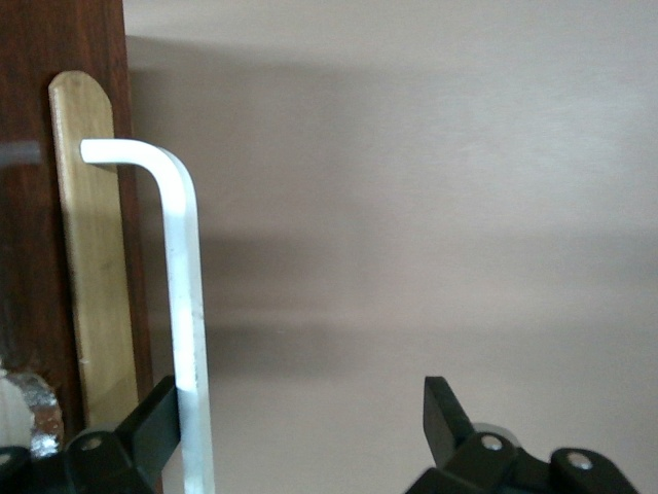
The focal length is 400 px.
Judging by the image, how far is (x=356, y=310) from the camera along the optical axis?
0.923 feet

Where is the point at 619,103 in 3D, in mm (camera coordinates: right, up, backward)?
(182, 94, -250)

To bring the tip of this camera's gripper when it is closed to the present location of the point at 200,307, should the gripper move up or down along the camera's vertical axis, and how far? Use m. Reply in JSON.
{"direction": "up", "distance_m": 0.043}

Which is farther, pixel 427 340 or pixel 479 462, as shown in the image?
pixel 427 340

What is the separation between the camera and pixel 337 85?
0.853 ft

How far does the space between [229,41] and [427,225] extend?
17.8 cm

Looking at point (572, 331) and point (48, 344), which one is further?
point (572, 331)

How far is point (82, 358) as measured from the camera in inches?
5.12

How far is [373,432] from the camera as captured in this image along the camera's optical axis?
0.294 metres

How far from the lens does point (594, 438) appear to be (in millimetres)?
283

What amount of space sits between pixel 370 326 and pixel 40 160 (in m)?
0.215

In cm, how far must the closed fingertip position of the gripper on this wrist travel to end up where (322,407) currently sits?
14.0

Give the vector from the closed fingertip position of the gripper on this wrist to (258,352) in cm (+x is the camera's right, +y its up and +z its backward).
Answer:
(-4.3, -1.1, -12.6)

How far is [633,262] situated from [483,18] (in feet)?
0.617

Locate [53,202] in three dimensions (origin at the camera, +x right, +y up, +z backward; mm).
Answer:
(-88, 15, -124)

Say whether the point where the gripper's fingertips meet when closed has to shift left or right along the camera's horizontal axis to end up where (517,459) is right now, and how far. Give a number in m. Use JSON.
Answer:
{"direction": "right", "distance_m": 0.058}

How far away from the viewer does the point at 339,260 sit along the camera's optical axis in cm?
27.7

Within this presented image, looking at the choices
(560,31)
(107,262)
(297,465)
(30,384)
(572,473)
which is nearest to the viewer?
(572,473)

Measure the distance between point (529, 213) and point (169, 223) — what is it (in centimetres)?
23.0

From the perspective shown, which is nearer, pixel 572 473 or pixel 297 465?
pixel 572 473

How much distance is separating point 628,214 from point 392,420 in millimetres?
214

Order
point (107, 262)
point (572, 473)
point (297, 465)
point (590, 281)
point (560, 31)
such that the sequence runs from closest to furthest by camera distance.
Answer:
point (572, 473) < point (107, 262) < point (560, 31) < point (590, 281) < point (297, 465)

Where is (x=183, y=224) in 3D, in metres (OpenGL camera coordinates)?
(-0.048, 0.008, -0.127)

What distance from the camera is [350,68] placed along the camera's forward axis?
0.846ft

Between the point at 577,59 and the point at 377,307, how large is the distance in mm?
204

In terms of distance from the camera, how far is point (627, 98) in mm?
250

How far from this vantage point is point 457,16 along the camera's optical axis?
9.79 inches
